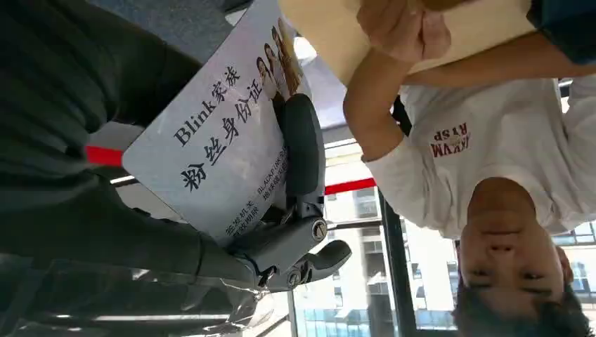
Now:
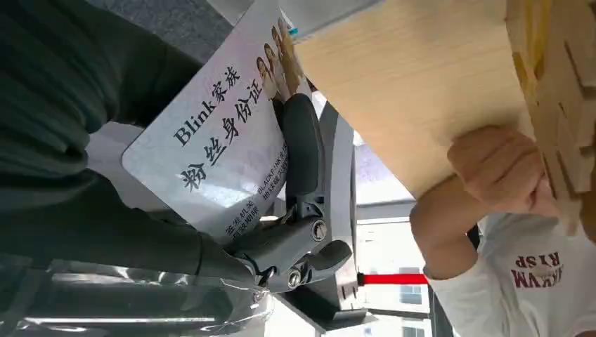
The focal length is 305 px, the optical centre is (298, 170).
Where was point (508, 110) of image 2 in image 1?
out of view
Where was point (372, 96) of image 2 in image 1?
out of view
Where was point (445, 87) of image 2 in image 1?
out of view
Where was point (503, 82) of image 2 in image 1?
out of view
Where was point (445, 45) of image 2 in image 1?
out of view
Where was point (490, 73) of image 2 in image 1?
out of view
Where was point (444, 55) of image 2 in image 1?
out of view
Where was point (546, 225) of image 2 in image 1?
[457, 102]
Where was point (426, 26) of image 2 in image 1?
out of view
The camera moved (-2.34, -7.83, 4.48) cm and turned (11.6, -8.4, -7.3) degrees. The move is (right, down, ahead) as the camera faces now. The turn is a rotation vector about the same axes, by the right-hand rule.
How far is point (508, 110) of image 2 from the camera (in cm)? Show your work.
Same point in image 1: out of view, so can't triangulate
Depth by eye ≈ 28.1 cm
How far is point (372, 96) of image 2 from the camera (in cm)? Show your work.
Same point in image 1: out of view, so can't triangulate
Depth by eye ≈ 26.4 cm
